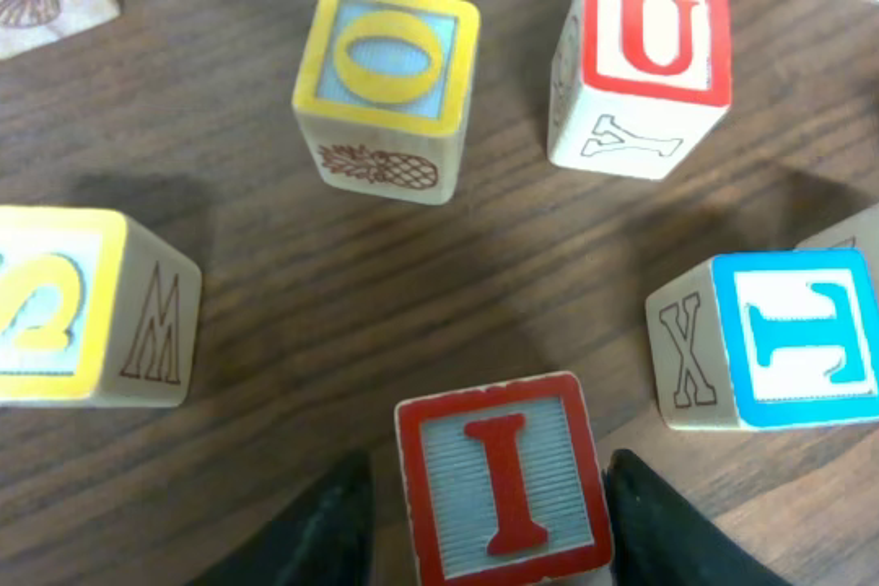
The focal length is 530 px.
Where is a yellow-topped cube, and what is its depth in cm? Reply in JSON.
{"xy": [384, 83], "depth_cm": 9.2}
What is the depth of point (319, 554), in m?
0.07
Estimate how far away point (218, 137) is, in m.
0.12
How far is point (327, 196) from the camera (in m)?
0.12
